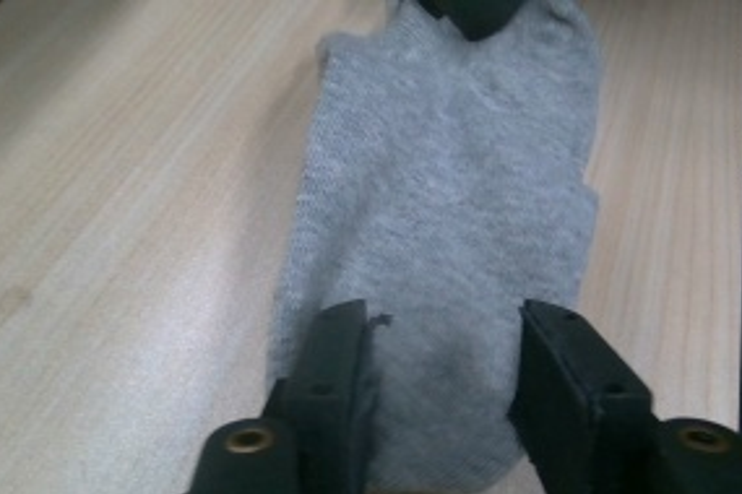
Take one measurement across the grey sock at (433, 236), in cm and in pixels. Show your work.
Real span ≈ 6.2 cm
Edge pixels: (294, 211), (584, 264)
Apparent span = √((584 − 294)² + (264 − 211)²) = 295 px
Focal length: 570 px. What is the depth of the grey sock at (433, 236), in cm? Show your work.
Depth = focal length × real span / apparent span = 570 × 6.2 / 295 = 12.0 cm
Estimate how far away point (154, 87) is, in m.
0.14
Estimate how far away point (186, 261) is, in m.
0.12
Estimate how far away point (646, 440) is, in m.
0.07
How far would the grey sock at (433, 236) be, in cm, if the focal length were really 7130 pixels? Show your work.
Depth = focal length × real span / apparent span = 7130 × 6.2 / 295 = 149.9 cm
